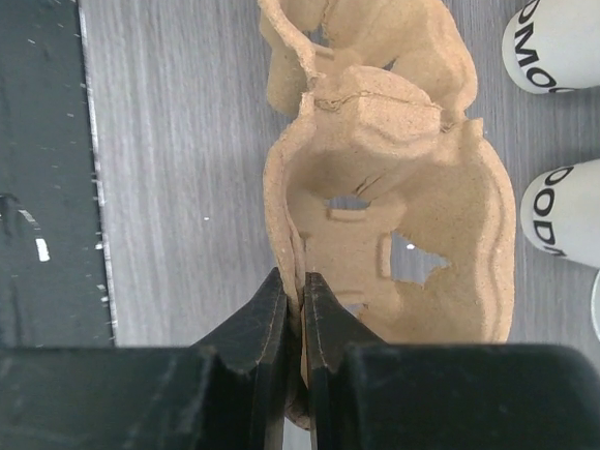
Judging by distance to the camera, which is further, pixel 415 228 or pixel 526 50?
pixel 526 50

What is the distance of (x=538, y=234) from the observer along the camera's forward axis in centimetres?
27.5

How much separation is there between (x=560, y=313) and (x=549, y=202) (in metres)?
0.099

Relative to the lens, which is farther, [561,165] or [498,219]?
[561,165]

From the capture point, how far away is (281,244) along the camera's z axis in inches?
4.81

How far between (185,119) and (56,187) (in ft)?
0.264

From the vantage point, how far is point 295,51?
13.4 cm

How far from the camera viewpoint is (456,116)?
0.154m

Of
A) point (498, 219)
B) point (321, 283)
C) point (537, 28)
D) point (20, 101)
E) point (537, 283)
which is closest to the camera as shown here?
point (321, 283)

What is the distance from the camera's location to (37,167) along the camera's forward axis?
220 mm

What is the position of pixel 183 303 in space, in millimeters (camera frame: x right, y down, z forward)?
(-70, 47, 242)

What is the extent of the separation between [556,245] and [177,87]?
0.259 m

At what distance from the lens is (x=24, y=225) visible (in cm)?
22.0

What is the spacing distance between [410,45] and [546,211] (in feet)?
0.511

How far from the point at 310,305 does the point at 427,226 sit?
9.7cm

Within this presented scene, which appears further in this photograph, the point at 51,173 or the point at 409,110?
the point at 51,173

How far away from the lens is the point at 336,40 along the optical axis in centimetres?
21.6

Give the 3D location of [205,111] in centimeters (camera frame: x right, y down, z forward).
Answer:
(-5.5, -6.7, 23.8)

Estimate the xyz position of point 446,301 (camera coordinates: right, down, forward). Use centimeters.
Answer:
(6.0, 3.2, 16.6)

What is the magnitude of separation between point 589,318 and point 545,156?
132 mm

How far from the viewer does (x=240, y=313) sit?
0.324ft

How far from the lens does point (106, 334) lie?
233mm

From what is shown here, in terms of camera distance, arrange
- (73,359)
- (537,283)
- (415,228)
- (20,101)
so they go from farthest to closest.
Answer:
(537,283) → (20,101) → (415,228) → (73,359)
